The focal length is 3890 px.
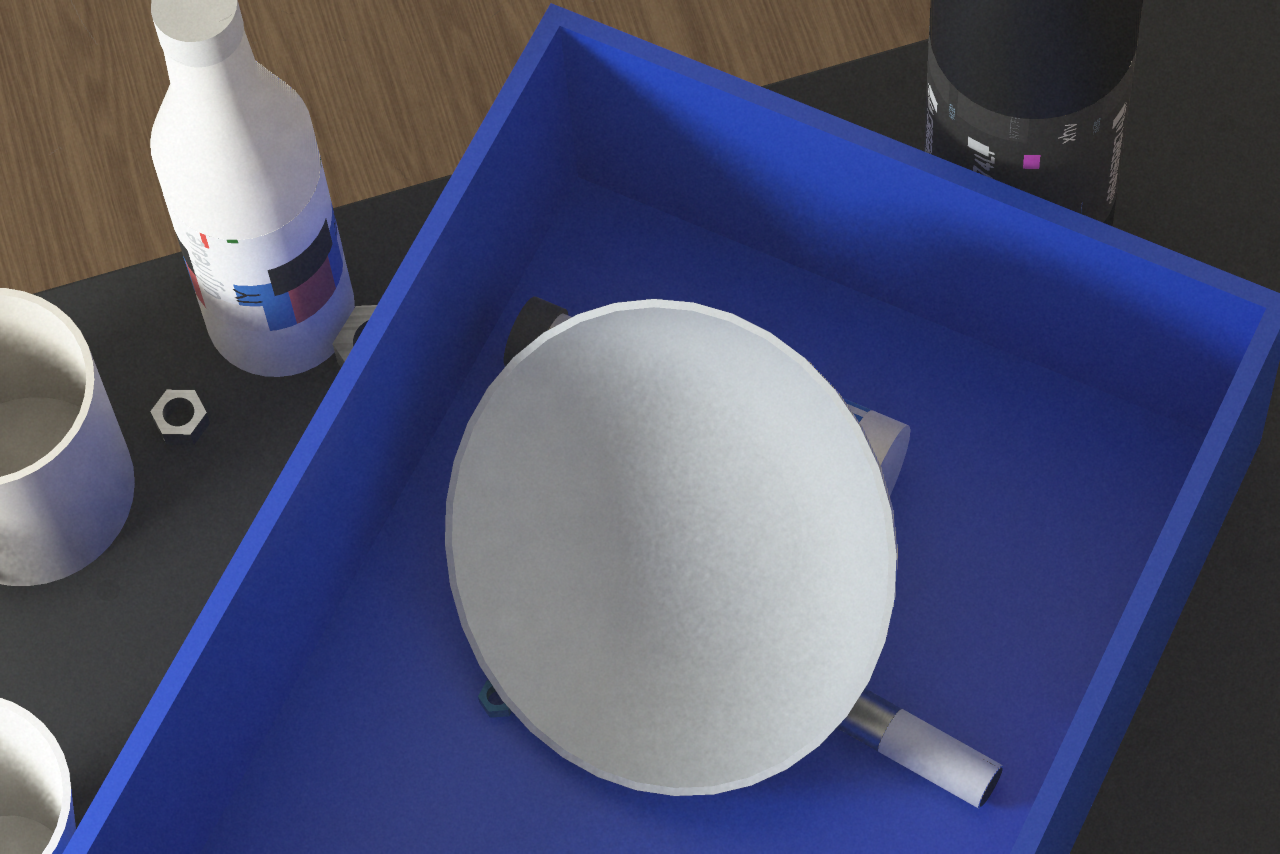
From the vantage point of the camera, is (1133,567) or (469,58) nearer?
(1133,567)

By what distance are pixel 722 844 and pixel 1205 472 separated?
0.756 feet

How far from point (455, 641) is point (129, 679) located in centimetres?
12.6

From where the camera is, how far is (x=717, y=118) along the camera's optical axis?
1.470 metres

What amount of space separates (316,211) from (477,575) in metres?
0.150

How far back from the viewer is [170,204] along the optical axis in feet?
4.720

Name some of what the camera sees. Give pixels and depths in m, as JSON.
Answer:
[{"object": "bowl", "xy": [671, 547], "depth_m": 1.468}, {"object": "battery", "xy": [922, 748], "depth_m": 1.439}]

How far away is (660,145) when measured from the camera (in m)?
1.511

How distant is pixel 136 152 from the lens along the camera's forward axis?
2.549 m

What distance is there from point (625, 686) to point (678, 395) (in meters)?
0.113

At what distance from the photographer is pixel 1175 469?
1502 mm

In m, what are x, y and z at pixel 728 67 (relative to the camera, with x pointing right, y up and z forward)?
(0.058, 0.236, 2.557)

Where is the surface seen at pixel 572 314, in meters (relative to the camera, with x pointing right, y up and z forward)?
(-0.027, 0.045, 1.543)

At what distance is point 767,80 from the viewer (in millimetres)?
2551

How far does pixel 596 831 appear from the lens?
1.450 metres

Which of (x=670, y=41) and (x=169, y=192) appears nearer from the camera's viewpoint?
(x=169, y=192)

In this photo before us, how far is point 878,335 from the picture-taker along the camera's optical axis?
5.029ft
